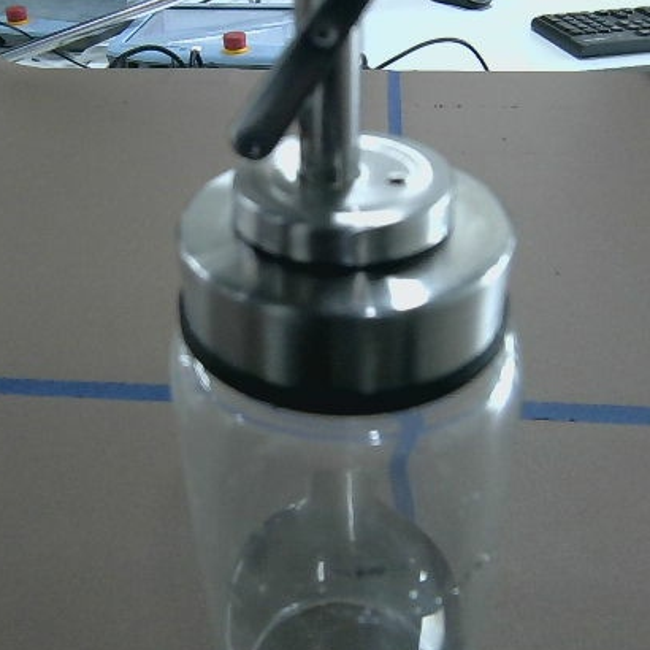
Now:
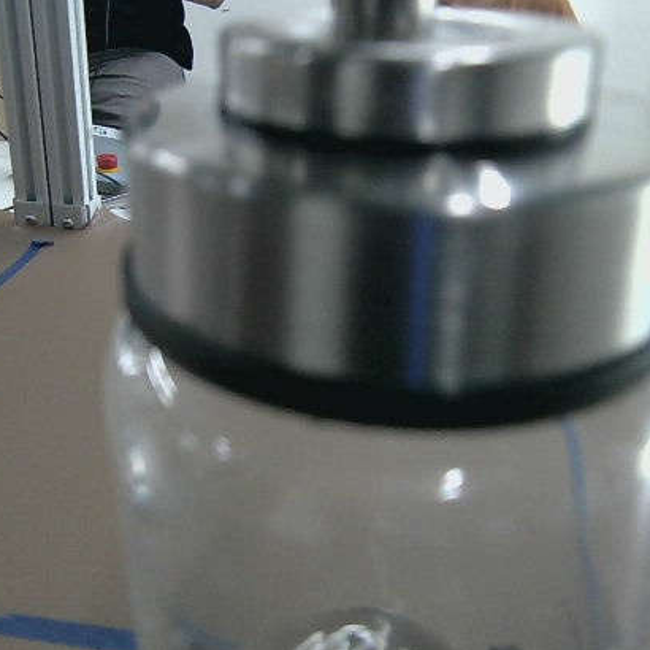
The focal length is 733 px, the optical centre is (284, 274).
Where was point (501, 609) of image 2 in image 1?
hidden
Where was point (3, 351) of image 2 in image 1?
out of view
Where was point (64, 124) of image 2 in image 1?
out of view
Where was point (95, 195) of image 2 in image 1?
out of view
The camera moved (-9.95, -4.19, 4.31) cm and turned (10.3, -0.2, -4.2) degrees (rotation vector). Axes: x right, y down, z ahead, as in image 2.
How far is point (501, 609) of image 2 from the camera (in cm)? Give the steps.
Match in image 1: hidden, so can't triangulate
Estimated depth ≈ 26.4 cm
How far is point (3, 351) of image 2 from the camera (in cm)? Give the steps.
Match in image 1: out of view, so can't triangulate
Estimated depth ≈ 45.2 cm
